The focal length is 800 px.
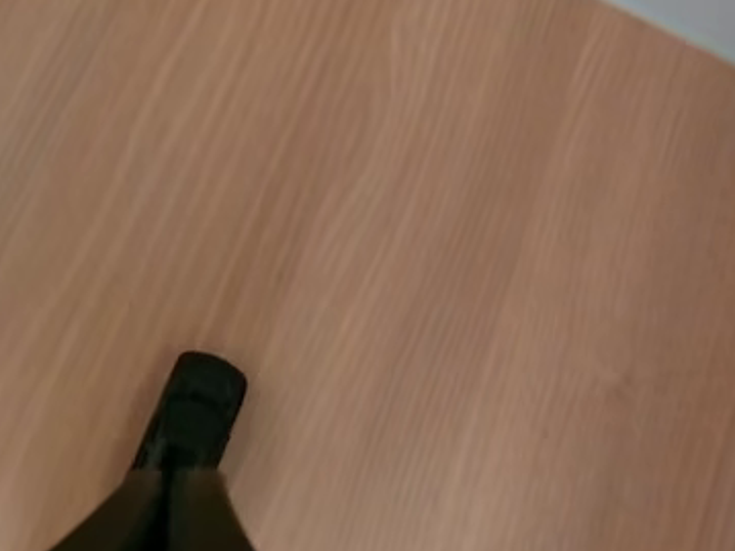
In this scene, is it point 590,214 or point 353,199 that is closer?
point 353,199

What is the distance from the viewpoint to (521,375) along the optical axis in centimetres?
32.6

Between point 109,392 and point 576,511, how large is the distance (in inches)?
7.34

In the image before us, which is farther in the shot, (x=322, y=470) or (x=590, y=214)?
(x=590, y=214)

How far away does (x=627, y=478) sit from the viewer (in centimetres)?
33.2

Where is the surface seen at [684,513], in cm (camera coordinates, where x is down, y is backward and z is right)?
(9.6, -33.6, 12.7)

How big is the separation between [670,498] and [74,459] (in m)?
0.235

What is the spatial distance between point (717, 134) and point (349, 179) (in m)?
0.173

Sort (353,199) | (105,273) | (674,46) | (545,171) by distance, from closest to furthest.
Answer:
(105,273) → (353,199) → (545,171) → (674,46)

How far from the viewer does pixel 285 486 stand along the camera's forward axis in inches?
11.38

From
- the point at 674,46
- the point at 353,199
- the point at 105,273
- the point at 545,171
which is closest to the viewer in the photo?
the point at 105,273

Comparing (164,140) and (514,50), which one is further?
(514,50)

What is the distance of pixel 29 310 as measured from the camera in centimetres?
27.2

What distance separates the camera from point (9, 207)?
0.908 feet

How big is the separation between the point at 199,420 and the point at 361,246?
0.312 feet

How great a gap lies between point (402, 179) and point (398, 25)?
0.221ft

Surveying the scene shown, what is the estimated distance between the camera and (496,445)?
0.318 meters

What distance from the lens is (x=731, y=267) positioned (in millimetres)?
365

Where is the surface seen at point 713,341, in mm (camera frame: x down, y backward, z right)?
(28, -355, 145)

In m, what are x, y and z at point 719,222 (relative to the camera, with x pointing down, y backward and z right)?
(-0.023, -0.367, 0.152)

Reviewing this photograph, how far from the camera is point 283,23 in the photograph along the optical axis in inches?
12.75

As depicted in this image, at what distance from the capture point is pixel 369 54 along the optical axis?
33.3 cm

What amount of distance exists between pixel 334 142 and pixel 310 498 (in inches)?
5.48
